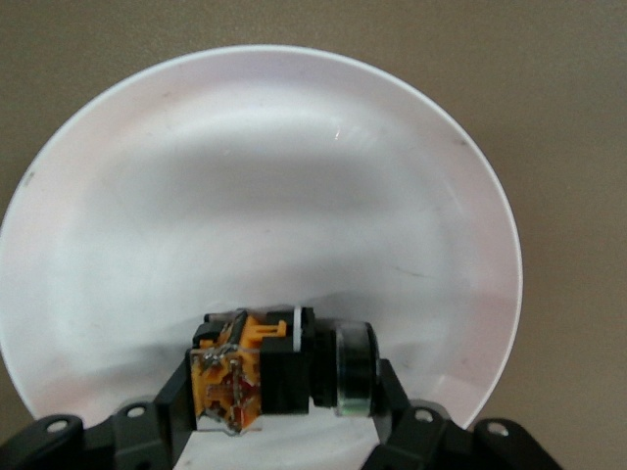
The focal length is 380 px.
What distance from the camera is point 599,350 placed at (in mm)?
181

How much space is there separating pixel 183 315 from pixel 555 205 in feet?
0.52

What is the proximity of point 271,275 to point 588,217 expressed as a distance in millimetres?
137

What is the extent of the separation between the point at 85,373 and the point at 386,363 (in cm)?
11.6

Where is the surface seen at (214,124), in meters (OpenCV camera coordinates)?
(-0.035, -0.038, 0.129)

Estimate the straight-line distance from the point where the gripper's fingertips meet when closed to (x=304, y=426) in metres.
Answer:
0.03

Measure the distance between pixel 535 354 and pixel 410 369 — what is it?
2.43 inches

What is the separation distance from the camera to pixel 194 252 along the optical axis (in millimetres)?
144

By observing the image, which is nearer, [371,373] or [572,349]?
[371,373]

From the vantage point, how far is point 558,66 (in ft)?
0.47

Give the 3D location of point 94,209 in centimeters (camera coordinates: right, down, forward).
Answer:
(-7.7, -1.0, 13.2)

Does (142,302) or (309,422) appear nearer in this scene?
(142,302)

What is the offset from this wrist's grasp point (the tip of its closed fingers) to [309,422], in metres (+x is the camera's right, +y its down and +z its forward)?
(0.008, 0.024, 0.007)

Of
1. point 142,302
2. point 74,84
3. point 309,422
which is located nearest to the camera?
point 74,84

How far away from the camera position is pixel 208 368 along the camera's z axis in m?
0.13

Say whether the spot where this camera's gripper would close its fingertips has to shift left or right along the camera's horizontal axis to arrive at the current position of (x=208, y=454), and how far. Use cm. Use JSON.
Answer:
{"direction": "left", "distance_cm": 3.7}

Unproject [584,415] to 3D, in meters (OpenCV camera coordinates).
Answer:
(0.136, 0.091, 0.191)

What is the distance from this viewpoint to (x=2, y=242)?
0.371 ft

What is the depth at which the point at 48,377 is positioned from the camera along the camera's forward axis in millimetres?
136

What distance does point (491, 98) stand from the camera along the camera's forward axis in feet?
0.47

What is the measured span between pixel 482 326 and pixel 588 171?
7.8 cm

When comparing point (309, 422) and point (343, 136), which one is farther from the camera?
point (309, 422)

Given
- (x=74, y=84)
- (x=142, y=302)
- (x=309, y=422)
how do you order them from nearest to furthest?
(x=74, y=84) → (x=142, y=302) → (x=309, y=422)

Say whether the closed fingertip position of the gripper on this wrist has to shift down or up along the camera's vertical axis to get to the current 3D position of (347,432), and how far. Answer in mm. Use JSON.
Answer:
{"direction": "down", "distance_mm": 30}

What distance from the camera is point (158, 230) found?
0.457ft

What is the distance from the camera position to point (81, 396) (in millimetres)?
144

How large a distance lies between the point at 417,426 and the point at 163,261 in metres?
0.10
